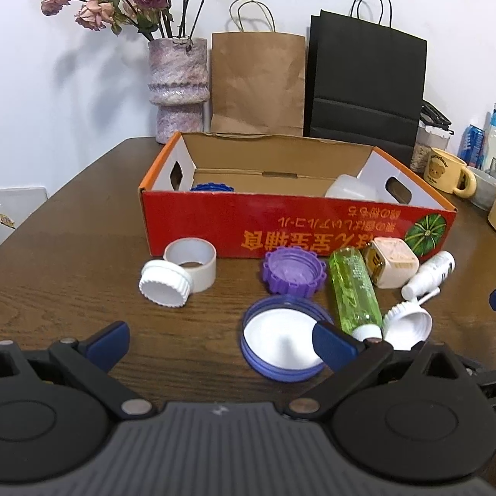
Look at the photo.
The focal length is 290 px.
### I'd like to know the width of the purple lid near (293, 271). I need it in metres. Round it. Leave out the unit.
0.06

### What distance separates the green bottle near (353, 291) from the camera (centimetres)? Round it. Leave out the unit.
20

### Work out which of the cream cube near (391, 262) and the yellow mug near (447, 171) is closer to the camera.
cream cube

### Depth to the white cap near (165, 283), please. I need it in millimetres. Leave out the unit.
201

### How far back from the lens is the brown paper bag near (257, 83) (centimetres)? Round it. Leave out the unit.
54

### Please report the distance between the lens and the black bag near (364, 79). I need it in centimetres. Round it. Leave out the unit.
46

